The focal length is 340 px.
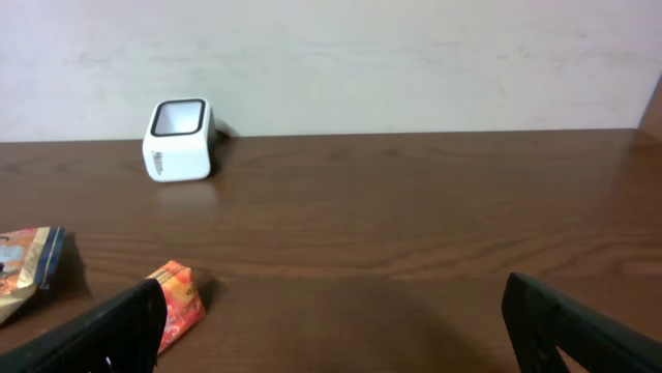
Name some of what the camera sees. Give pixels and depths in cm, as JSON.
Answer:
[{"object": "orange packet", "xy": [177, 302], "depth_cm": 24.8}, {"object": "scanner", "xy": [178, 140], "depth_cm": 44.7}]

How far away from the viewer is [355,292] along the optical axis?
29.5cm

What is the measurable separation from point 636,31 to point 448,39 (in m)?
0.279

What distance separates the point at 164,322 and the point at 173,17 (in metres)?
0.533

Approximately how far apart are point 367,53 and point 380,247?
321 millimetres

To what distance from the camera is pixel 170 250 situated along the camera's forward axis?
1.153 feet

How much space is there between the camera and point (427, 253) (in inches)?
13.15

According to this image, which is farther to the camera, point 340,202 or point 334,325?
point 340,202

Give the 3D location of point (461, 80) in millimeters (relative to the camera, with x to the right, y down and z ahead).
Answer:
(215, -168, 538)

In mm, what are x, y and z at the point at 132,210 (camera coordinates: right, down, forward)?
(-243, 32, 415)

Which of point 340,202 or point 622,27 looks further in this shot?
point 622,27

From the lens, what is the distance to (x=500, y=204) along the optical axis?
1.307 ft

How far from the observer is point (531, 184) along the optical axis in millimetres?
434

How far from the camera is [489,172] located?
0.463 m

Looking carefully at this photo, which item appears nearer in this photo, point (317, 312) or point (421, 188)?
point (317, 312)

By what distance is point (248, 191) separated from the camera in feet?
1.456

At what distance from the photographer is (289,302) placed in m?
0.289

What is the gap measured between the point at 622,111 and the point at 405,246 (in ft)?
1.653
